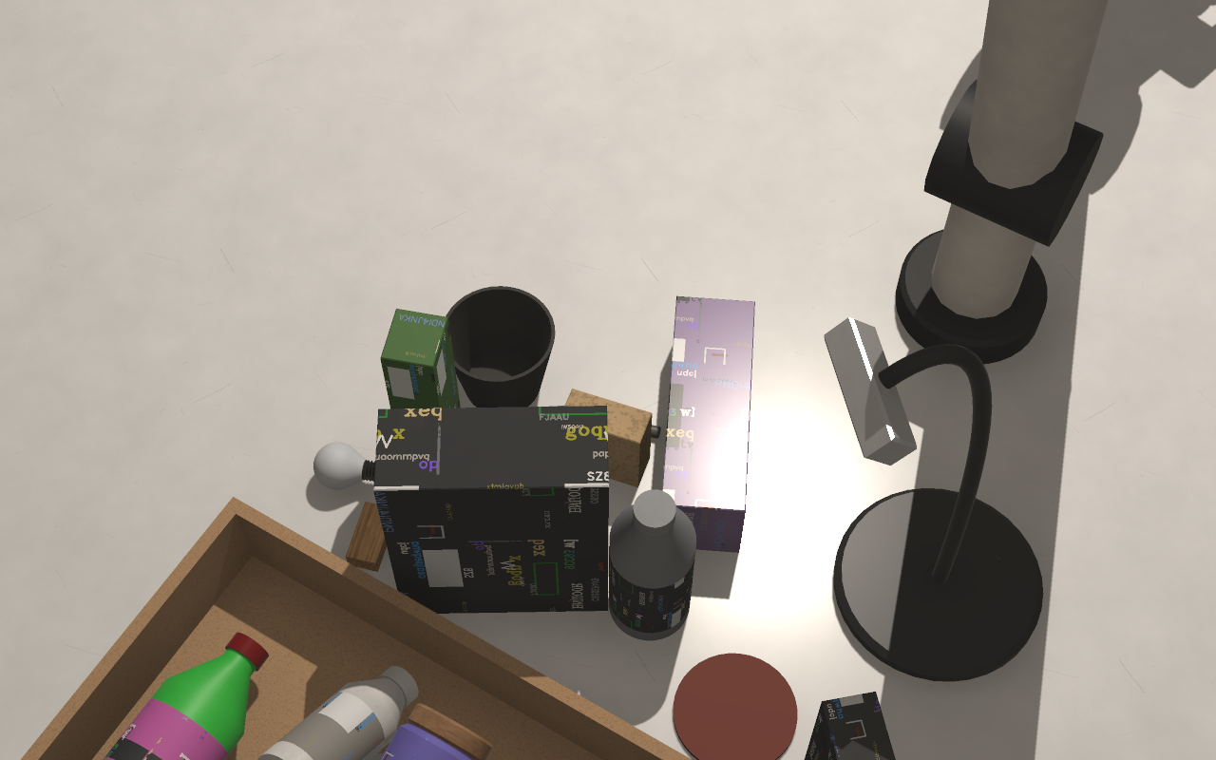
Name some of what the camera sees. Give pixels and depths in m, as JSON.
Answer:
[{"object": "cup", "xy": [501, 346], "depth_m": 1.449}, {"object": "coaster", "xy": [734, 710], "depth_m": 1.287}]

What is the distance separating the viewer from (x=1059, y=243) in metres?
1.520

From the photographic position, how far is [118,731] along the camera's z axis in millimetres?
1277

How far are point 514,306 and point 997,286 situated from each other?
0.395 m

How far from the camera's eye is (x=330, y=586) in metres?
1.304

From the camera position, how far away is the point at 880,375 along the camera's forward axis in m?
1.042

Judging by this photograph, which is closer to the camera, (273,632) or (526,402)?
(273,632)

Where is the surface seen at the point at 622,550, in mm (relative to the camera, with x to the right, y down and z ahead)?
(11, 122, 1227)

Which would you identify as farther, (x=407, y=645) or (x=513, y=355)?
(x=513, y=355)

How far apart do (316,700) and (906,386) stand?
1.795ft

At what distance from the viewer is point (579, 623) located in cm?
132.7

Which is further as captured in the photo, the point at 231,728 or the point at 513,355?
the point at 513,355

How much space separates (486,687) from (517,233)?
0.433m

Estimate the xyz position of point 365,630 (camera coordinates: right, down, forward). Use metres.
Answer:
(-0.187, 0.193, 1.321)

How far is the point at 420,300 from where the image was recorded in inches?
58.49

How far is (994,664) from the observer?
1.295 metres

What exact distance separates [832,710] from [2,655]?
64.2cm

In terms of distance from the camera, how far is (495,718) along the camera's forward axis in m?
1.284
